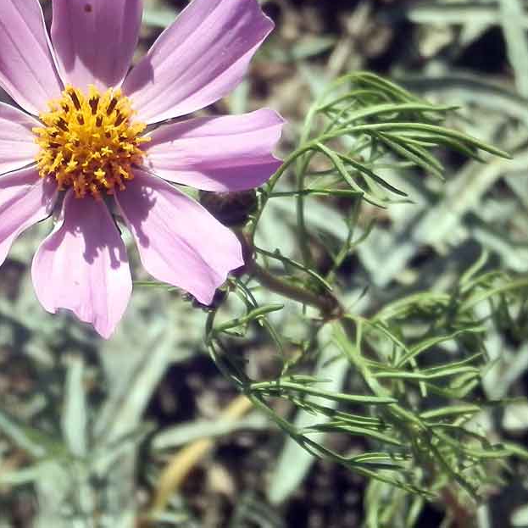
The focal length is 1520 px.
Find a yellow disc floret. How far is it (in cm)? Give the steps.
Position in the image: (90, 141)
Edges: (60, 189), (119, 89)
Size in pixels = sqrt((119 - 60)^2 + (189 - 89)^2) = 116 px
True size: about 2.0 cm
Distance from the camera = focal length * true size / size in pixels = 1520 * 2.0 / 116 = 26.2 cm
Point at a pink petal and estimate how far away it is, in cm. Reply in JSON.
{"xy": [0, 29], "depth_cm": 26.1}
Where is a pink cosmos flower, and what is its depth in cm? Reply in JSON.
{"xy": [88, 128], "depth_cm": 26.3}
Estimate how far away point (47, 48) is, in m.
0.267
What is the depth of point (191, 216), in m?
0.254
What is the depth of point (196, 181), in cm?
25.2
